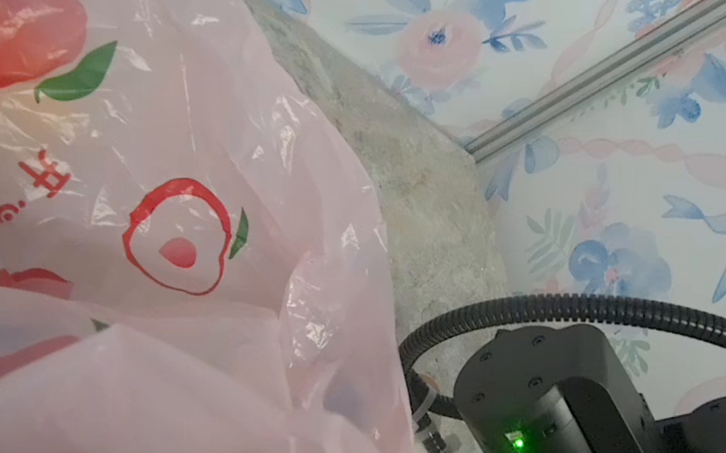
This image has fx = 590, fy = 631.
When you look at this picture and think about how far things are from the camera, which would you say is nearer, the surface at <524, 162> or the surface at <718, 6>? The surface at <718, 6>
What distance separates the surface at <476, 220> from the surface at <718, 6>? 43.6 centimeters
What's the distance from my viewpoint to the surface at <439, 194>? 80.6 centimeters
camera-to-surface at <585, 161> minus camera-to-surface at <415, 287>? 25.6 centimeters
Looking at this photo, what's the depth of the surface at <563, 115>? 95.0 centimeters
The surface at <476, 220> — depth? 87.5 centimeters
